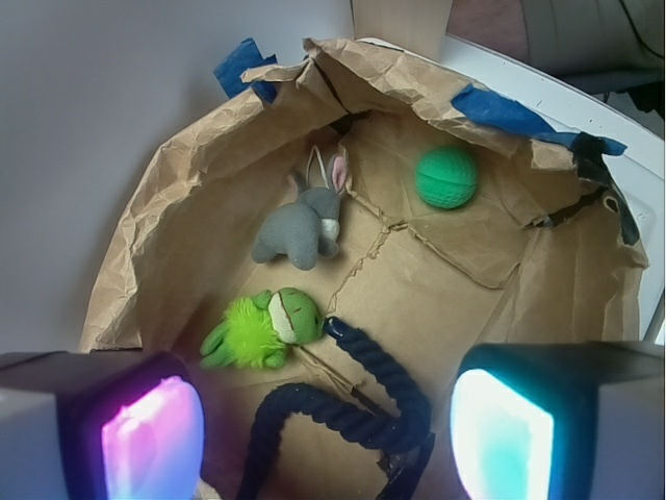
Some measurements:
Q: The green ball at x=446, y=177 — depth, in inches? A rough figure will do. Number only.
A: 8
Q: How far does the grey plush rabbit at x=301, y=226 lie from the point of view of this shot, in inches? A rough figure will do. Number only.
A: 8
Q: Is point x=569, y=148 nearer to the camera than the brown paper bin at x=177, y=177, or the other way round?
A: point x=569, y=148
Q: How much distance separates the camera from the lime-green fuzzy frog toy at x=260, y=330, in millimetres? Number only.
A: 209
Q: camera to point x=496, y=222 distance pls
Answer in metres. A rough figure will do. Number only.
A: 0.23
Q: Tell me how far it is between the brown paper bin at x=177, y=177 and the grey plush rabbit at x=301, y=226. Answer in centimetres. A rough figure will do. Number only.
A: 8
